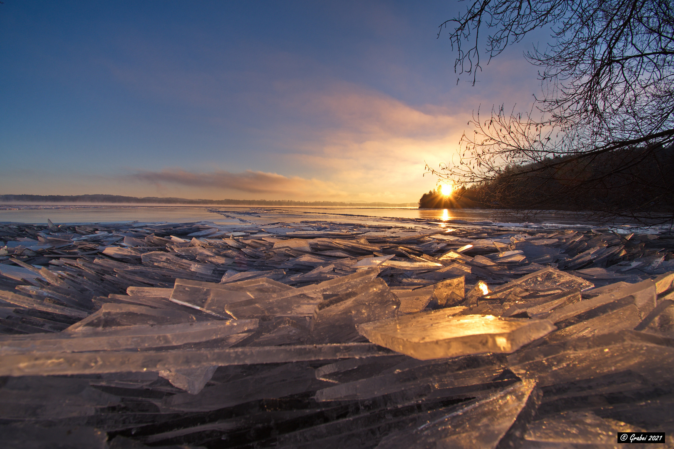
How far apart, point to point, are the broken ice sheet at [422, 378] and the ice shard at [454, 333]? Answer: Estimated: 13.3cm.
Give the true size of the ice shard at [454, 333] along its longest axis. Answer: It measures roughly 28.5cm.
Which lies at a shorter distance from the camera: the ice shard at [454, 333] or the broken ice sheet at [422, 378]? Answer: Closer: the ice shard
